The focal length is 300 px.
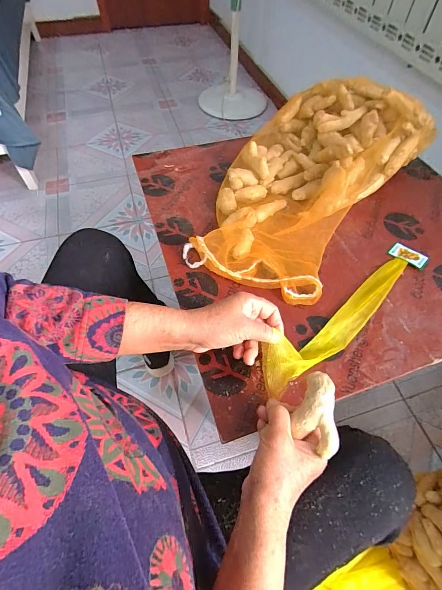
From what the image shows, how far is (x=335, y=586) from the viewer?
2.019 feet

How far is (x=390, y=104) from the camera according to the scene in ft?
1.886

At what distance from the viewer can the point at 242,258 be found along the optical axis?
19.66 inches

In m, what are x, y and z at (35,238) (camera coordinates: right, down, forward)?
(-0.734, -0.222, 1.203)

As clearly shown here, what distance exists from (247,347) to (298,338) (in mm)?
106

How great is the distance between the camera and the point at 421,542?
57.5 centimetres

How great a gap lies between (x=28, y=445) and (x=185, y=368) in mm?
747

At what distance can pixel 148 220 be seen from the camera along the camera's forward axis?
1.218 meters

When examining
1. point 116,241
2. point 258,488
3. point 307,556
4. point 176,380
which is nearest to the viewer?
point 258,488

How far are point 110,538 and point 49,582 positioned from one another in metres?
0.026

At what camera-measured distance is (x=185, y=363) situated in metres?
0.901

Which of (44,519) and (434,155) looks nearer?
(44,519)

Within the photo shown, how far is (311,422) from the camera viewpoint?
12.30 inches

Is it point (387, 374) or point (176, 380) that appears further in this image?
point (176, 380)

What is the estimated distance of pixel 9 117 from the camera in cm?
105.3

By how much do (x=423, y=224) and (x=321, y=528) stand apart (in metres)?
0.540

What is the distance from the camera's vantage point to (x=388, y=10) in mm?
966

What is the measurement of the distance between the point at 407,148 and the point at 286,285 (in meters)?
0.370

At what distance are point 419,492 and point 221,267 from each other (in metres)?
0.636

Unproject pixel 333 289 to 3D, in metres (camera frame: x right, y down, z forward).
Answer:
(0.181, -0.009, 0.491)

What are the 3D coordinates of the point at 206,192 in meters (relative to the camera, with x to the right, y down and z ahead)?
(-0.029, -0.203, 0.603)

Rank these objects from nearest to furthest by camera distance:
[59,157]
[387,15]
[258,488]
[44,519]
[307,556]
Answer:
[44,519], [258,488], [307,556], [387,15], [59,157]

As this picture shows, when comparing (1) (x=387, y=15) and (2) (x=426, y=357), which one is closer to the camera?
(2) (x=426, y=357)
